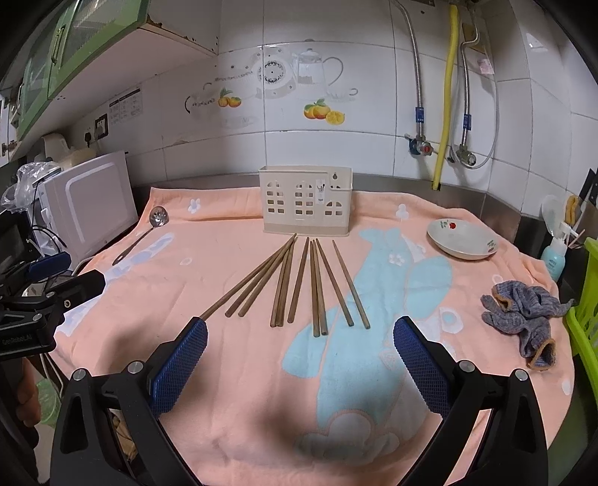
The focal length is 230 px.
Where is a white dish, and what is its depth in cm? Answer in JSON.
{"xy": [462, 243], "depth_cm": 43.9}
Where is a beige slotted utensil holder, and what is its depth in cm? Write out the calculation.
Pixel: (305, 200)
Edge pixels: (261, 200), (351, 201)
Size in pixels = sqrt((351 - 261)^2 + (201 - 200)^2) = 90 px
Real size ≈ 19.0 cm
Depth = focal length * real size / size in pixels = 230 * 19.0 / 90 = 48.6 cm
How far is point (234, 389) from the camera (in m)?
0.203
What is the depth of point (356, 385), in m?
0.205
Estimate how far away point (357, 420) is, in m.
0.171
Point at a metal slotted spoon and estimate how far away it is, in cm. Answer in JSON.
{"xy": [144, 236], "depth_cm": 52.8}
